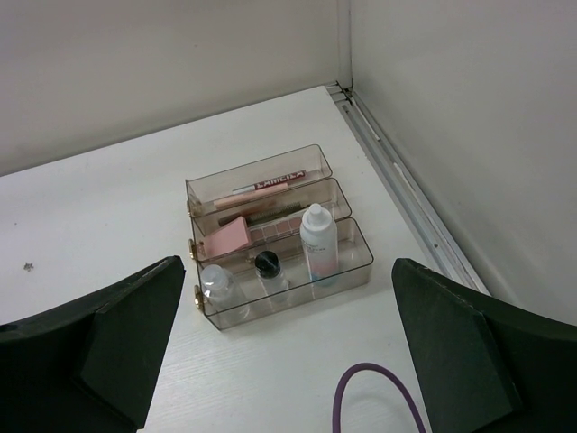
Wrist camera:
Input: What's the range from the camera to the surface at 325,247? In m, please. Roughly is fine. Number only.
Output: 0.42
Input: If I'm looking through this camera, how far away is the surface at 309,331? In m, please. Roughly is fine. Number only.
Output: 0.47
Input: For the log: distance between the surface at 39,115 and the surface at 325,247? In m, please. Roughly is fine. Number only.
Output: 0.66
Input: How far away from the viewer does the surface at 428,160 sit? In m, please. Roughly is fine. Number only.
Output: 0.59
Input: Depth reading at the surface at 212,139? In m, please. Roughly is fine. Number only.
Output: 0.72
